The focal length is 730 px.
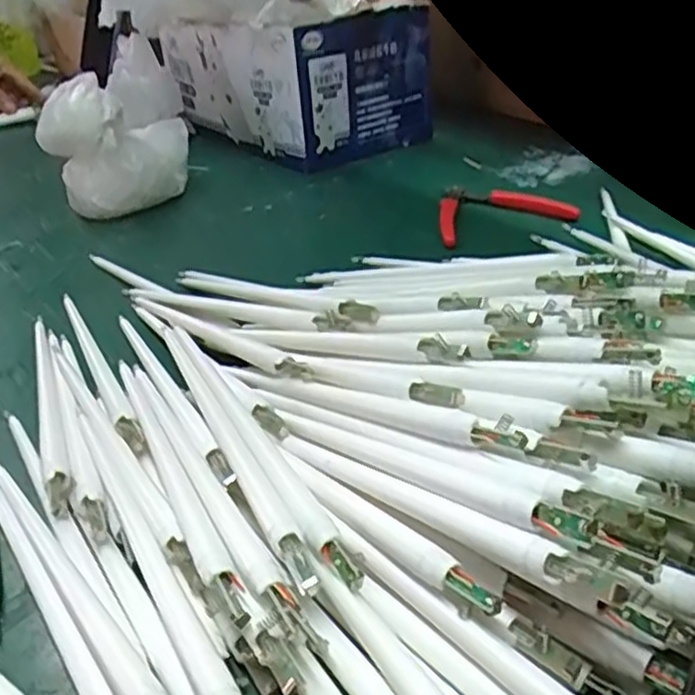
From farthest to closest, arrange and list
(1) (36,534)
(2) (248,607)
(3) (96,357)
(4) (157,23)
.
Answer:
(4) (157,23), (3) (96,357), (1) (36,534), (2) (248,607)

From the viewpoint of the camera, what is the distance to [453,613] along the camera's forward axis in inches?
9.07

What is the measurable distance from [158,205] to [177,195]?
0.086ft

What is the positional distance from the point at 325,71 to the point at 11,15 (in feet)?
2.740

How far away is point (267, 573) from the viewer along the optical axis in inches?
9.41

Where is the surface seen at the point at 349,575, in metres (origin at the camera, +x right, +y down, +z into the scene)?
(0.001, 0.076, 0.244)

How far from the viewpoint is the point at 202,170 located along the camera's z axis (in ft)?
2.402

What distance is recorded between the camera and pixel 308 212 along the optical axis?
629 millimetres

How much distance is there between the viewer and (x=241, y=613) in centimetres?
22.9

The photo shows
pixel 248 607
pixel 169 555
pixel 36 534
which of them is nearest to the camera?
pixel 248 607

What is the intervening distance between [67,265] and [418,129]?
0.394 m

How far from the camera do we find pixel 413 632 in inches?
9.05

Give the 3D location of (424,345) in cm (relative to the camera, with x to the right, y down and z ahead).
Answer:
(3.2, -0.1, 30.3)

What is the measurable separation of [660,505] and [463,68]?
73.2 centimetres

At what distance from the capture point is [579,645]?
223 mm

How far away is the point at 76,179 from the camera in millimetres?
625

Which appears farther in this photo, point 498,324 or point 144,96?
point 144,96

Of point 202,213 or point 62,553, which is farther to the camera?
point 202,213

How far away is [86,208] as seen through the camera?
626 mm

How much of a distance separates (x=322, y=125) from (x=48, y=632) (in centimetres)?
54.5

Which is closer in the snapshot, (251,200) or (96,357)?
(96,357)

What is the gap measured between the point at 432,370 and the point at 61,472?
16.3 centimetres

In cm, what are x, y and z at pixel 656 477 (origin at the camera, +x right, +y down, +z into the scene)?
(9.4, 4.0, 22.6)
